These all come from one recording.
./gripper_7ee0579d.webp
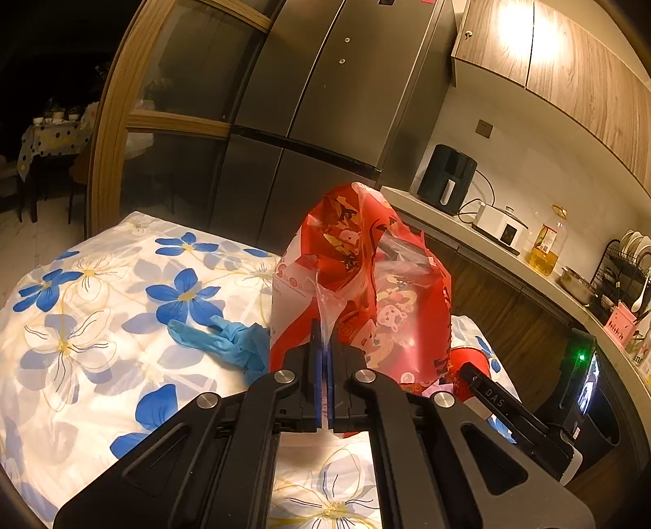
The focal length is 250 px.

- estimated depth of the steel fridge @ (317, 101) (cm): 74
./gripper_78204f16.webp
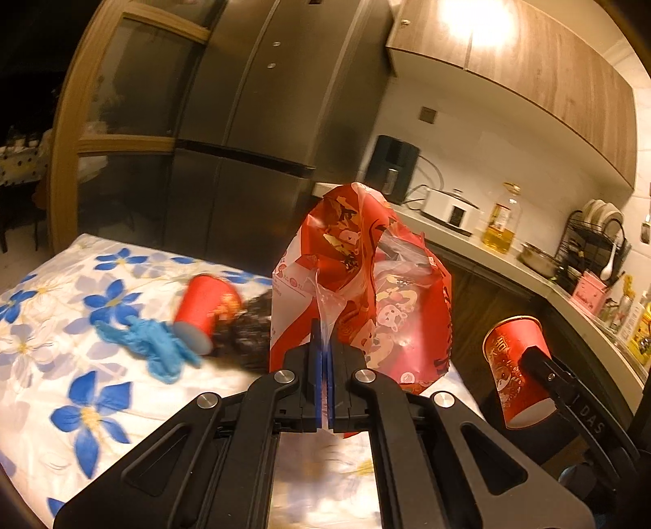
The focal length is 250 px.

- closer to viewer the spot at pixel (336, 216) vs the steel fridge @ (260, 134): spot at pixel (336, 216)
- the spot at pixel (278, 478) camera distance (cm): 15
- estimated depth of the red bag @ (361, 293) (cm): 13
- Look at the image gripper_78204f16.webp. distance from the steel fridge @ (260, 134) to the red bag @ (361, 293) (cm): 82
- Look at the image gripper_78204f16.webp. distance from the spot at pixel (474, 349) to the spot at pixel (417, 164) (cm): 96
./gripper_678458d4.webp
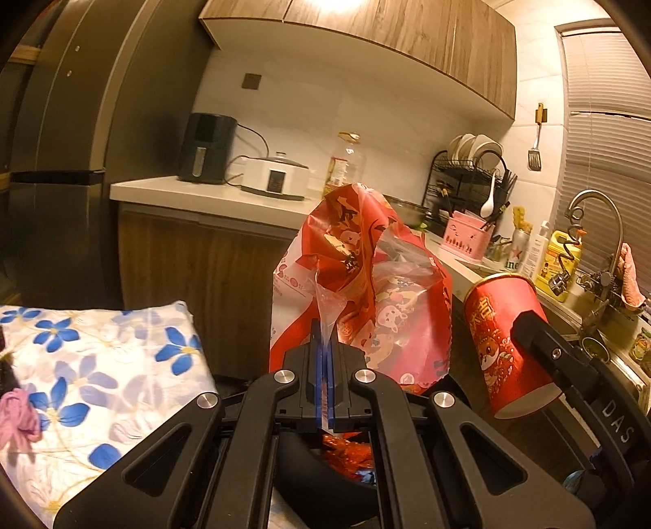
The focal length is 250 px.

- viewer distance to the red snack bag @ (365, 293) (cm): 13
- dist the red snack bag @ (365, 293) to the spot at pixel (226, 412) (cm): 9
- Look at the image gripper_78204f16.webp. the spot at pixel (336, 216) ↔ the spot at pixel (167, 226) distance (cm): 120
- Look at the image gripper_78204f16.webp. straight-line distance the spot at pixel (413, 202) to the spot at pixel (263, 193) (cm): 74
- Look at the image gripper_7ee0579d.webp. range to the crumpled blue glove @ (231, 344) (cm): 19
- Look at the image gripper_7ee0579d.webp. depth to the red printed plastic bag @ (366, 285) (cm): 13
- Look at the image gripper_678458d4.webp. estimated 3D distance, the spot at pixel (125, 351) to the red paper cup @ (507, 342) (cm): 43
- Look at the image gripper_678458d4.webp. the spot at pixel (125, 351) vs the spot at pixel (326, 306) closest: spot at pixel (326, 306)
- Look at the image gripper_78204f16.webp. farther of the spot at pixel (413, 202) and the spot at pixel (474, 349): spot at pixel (413, 202)
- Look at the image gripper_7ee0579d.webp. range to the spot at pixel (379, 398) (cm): 7
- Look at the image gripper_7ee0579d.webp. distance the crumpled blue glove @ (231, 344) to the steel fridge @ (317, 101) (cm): 84
